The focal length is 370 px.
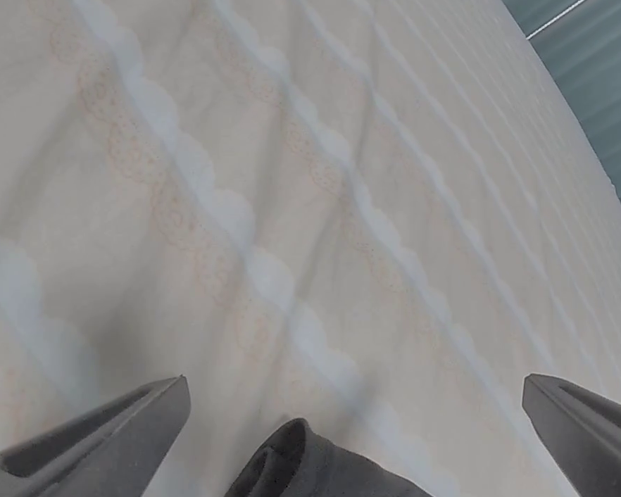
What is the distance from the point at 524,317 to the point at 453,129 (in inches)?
6.68

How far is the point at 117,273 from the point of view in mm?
114

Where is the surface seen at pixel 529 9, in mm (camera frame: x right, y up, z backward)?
(817, 900, -1050)

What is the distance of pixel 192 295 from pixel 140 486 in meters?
0.064

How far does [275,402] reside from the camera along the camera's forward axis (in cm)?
13.2

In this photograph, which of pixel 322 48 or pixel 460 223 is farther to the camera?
pixel 460 223

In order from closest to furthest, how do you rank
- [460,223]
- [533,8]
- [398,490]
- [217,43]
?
1. [398,490]
2. [217,43]
3. [460,223]
4. [533,8]

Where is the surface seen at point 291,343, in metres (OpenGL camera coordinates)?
(-0.008, -0.038, -0.144)

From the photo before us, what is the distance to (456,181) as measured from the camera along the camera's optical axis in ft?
0.862

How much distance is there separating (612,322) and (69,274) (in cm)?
61.6

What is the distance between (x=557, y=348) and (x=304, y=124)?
289 millimetres

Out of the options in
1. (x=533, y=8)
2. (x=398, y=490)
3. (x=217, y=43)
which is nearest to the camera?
(x=398, y=490)

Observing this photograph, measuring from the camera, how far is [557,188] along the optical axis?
44.6 centimetres

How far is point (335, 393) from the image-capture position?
0.484 feet

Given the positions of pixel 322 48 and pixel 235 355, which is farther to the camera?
pixel 322 48

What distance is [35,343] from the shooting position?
93 millimetres

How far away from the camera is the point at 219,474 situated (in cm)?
11.2

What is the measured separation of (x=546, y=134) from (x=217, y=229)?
62.1 centimetres

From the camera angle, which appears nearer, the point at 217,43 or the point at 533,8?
the point at 217,43

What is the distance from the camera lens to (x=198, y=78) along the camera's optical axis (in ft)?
0.506

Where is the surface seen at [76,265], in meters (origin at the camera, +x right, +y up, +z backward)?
(-0.074, -0.006, -0.107)

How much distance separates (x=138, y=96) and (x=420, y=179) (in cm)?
17.5

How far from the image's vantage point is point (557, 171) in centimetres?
48.2
